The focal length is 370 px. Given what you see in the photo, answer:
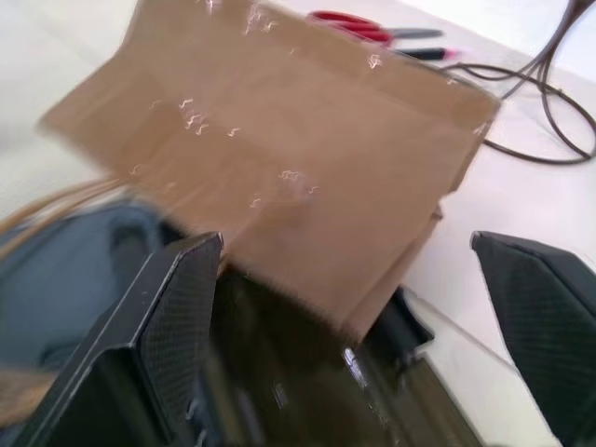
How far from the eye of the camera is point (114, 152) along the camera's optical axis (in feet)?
0.625

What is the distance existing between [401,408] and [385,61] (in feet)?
0.522

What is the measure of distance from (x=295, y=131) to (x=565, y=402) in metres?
0.152

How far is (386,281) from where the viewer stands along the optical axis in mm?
153

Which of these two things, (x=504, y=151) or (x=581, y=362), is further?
(x=504, y=151)

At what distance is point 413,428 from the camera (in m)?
0.145

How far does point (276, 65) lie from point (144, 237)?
0.366 feet

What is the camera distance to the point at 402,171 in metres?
0.169

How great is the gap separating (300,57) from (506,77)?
0.294m

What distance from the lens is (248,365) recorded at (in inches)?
5.94

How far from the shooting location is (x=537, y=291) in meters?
0.073

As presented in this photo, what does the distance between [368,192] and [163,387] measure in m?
0.125

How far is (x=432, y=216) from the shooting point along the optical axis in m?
0.167

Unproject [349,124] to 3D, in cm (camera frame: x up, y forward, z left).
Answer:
(4.9, 18.2, -2.8)

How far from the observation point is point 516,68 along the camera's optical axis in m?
0.397

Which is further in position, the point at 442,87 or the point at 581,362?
the point at 442,87

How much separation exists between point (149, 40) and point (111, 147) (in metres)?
0.074

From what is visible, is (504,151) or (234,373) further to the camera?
(504,151)

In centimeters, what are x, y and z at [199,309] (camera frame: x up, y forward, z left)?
(-2.0, 8.6, 2.2)

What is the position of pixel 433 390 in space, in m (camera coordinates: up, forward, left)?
(-0.071, 0.154, -0.059)

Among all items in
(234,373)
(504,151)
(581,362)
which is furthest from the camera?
(504,151)

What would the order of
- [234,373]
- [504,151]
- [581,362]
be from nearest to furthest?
[581,362] < [234,373] < [504,151]

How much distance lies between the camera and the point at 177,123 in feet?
0.654
